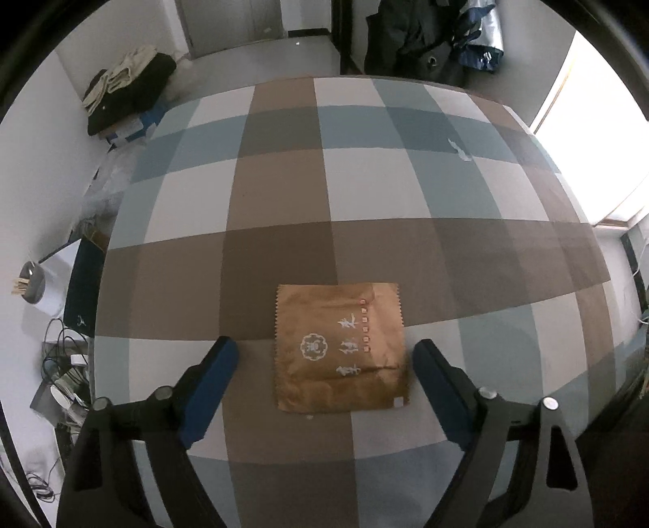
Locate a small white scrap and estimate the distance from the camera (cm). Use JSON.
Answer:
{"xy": [458, 149], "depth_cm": 16.6}

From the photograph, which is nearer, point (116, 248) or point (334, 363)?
point (334, 363)

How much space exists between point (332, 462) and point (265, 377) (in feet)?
0.172

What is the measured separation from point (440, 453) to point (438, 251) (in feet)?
0.363

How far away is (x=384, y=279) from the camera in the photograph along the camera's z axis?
127mm

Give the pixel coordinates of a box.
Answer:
(125,89)

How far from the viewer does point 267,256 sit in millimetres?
131

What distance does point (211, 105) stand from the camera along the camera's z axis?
0.630 ft

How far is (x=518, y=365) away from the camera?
0.351ft

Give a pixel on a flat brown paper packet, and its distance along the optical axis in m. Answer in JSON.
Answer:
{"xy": [339, 349], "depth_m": 0.112}

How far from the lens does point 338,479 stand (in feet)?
0.297

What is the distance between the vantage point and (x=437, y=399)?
0.266 feet

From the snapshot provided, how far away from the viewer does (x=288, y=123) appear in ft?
0.569

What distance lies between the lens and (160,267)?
0.129 m

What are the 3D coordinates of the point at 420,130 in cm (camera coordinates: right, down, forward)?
(8.1, -12.3, 17.2)

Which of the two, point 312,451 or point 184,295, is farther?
point 184,295

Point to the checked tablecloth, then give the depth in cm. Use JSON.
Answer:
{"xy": [364, 182], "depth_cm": 14.9}

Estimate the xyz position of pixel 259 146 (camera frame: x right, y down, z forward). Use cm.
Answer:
(-4.8, -9.7, 16.3)

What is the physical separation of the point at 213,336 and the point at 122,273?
0.281ft

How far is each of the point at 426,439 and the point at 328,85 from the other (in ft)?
0.964

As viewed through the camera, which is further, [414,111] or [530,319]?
[414,111]
